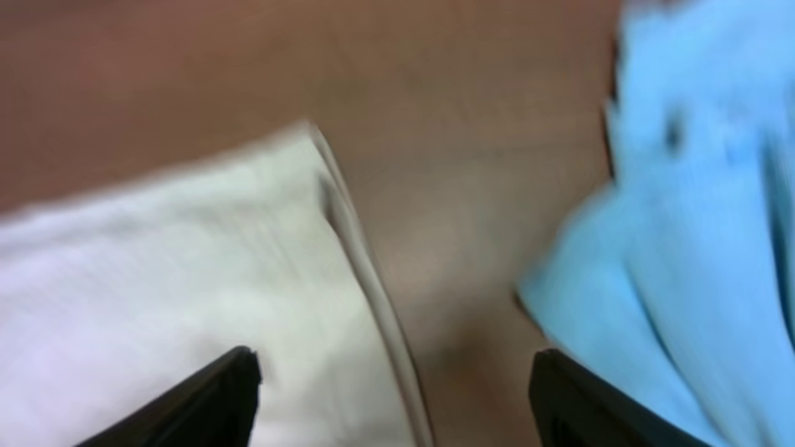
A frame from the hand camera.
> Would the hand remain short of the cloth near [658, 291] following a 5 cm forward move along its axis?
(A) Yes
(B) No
A
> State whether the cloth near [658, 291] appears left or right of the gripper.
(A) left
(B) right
B
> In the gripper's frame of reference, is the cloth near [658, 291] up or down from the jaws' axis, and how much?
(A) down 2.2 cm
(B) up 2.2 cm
A
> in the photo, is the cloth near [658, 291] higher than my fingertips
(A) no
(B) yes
B
